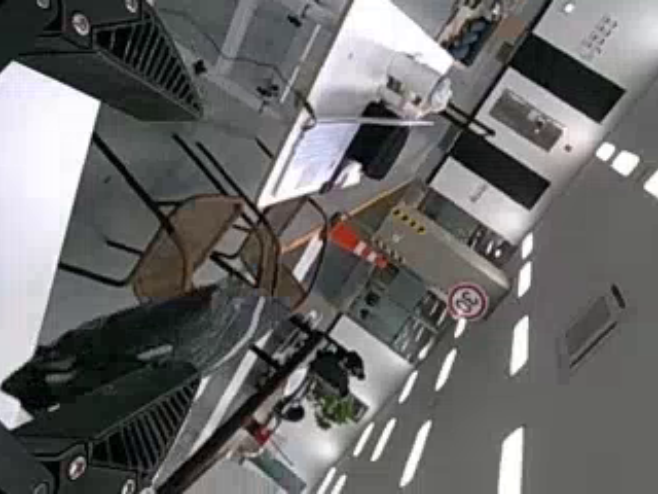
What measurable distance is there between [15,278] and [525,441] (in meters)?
3.878

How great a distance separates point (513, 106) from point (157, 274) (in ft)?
25.059

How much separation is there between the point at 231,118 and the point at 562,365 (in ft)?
11.248

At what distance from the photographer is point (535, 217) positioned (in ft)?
26.251

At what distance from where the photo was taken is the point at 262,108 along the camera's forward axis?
1.214 meters

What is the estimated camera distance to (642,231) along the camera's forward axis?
4015 mm

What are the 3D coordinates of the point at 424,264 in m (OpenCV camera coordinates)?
(1.676, 0.302, 7.656)

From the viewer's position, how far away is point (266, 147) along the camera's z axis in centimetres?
260.2

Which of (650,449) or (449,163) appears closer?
(650,449)

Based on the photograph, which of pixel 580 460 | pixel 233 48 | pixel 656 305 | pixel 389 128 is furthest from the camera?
pixel 656 305

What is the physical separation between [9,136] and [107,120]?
1306mm

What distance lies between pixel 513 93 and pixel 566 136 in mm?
1207

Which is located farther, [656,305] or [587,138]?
[587,138]

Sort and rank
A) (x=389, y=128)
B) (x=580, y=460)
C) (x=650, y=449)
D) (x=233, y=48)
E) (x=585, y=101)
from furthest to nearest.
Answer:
(x=585, y=101), (x=580, y=460), (x=650, y=449), (x=389, y=128), (x=233, y=48)

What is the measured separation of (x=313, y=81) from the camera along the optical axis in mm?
1027

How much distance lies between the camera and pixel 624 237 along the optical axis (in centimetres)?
430.7

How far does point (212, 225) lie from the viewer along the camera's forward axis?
5.459ft

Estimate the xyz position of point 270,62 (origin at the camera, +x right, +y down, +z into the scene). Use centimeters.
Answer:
(-27.2, -87.3, 212.4)

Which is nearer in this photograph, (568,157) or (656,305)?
(656,305)

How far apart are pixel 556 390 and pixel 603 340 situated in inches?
22.39

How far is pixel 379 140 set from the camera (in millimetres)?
1387

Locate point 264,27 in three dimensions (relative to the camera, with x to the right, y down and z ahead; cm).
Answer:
(-28.0, -96.3, 196.8)

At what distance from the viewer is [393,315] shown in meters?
9.431
